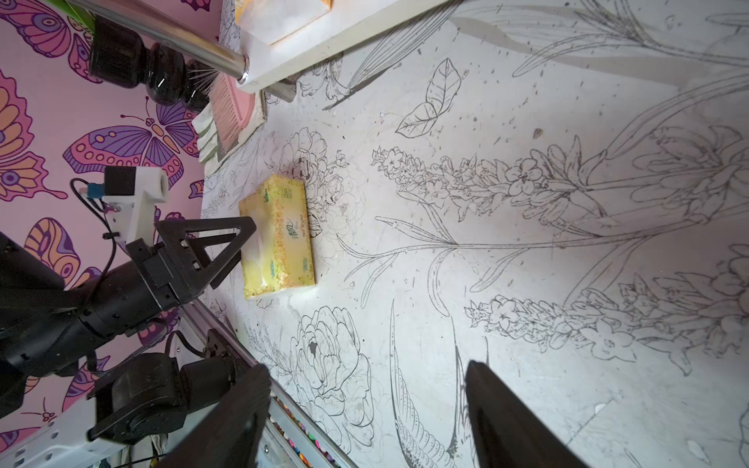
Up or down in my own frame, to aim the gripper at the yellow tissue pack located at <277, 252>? Down
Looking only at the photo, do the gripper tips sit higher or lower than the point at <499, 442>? Higher
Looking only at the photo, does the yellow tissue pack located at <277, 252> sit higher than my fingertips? Yes
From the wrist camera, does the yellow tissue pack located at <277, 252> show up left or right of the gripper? left
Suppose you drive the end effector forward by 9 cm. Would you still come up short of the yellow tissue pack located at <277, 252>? Yes
